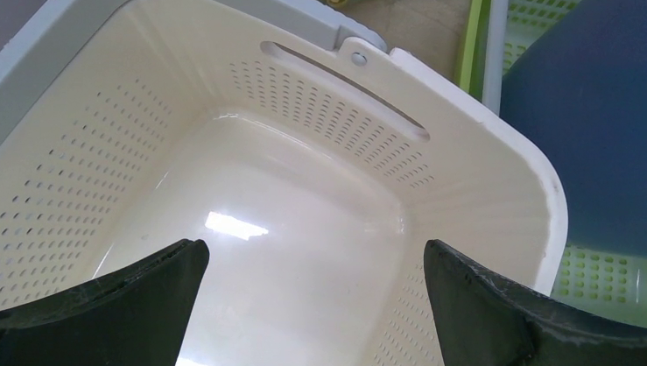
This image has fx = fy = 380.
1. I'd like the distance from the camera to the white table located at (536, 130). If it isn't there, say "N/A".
N/A
2. Where in the image do you see any basket, and how far from the camera (in mm)? If it isn't there, say "N/A".
(305, 207), 358 mm
3. Please report the distance between the lens and the surface at (204, 106).
350 mm
